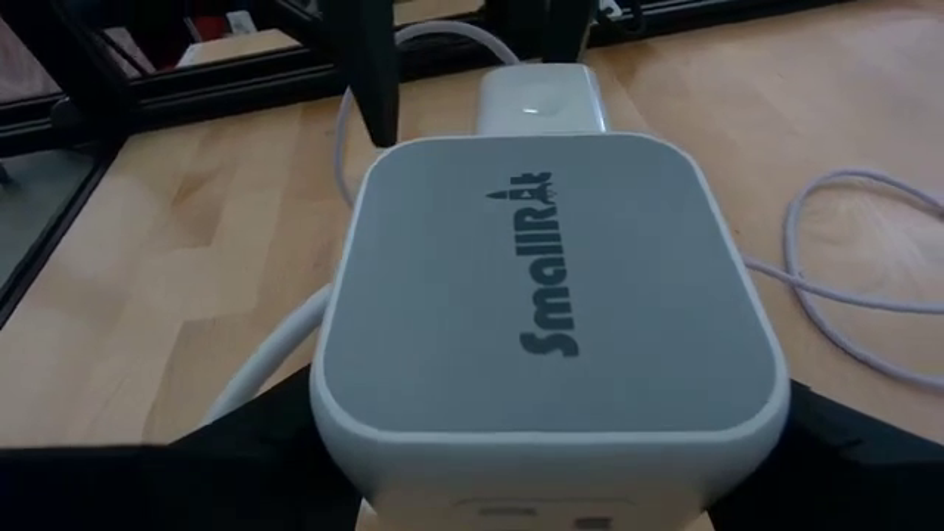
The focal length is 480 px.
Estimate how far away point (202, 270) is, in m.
0.288
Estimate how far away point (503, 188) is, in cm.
7.8
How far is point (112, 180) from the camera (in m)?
0.367
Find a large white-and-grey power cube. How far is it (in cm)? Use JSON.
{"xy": [552, 390], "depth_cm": 5.6}
